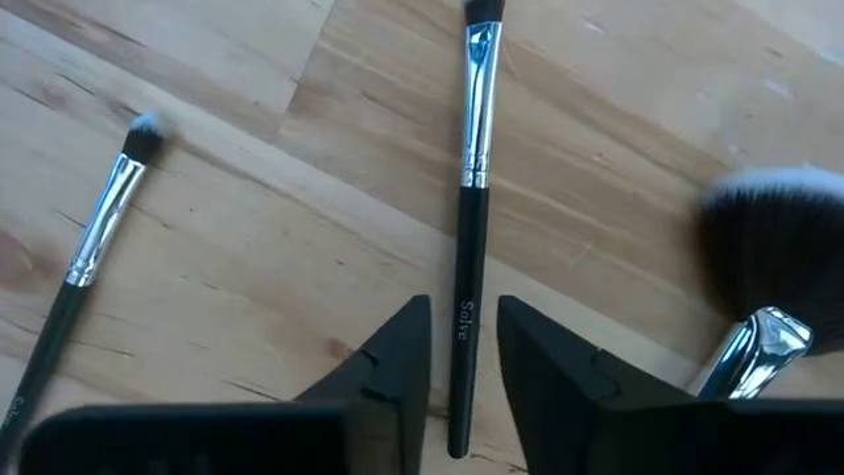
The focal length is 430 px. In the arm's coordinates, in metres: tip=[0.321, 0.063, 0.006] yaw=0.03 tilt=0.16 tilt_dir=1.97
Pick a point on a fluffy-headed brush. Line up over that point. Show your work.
Fluffy-headed brush: at (773, 251)
Spot straight below the gripper: (470, 295)
Error right in the picture: about 0.081 m
Error up in the picture: about 0.014 m
Picture right, in the arm's axes = (cos(yaw), sin(yaw)) = (cos(0.03), sin(0.03)) = (1.000, 0.030)
Picture up, in the arm's axes = (-sin(yaw), cos(yaw)) = (-0.030, 1.000)
Move = error right * picture right + error up * picture up = 0.081 * (1.000, 0.030) + 0.014 * (-0.030, 1.000) = (0.081, 0.016) m
Goal = tip + move = (0.321, 0.063) + (0.081, 0.016) = (0.402, 0.079) m
Distance to move = sqrt(0.081^2 + 0.016^2) = 0.083 m
Lined up already (within 0.02 m)? 0.083 >= 0.02, so no
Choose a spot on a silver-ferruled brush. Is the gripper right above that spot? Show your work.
Silver-ferruled brush: at (472, 198)
Spot straight below the gripper: (470, 295)
Error right in the picture: about 0.001 m
Error up in the picture: about 0.027 m
Picture right, in the arm's axes = (cos(yaw), sin(yaw)) = (cos(0.03), sin(0.03)) = (1.000, 0.030)
Picture up, in the arm's axes = (-sin(yaw), cos(yaw)) = (-0.030, 1.000)
Move = error right * picture right + error up * picture up = 0.001 * (1.000, 0.030) + 0.027 * (-0.030, 1.000) = (0.000, 0.027) m
Goal = tip + move = (0.321, 0.063) + (0.000, 0.027) = (0.321, 0.090) m
Distance to move = sqrt(0.000^2 + 0.027^2) = 0.027 m
Lined up (within 0.02 m)? 0.027 >= 0.02, so no
